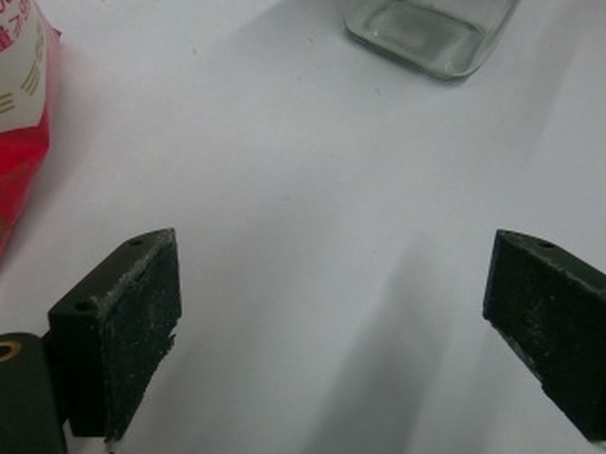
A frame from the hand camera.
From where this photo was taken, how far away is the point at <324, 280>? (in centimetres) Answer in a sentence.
The z-distance from the camera to the point at <324, 280> is 13.3 cm.

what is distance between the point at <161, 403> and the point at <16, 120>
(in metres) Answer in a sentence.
The point at <161, 403> and the point at <16, 120> are 0.081 m apart.

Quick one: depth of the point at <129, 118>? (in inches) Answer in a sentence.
Looking through the camera, the point at <129, 118> is about 6.4 in away.

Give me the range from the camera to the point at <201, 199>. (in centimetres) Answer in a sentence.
The depth of the point at <201, 199> is 14.5 cm.

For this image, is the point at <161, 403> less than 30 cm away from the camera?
Yes.

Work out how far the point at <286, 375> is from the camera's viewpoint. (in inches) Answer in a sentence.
In this image, the depth of the point at <286, 375> is roughly 4.6 in.

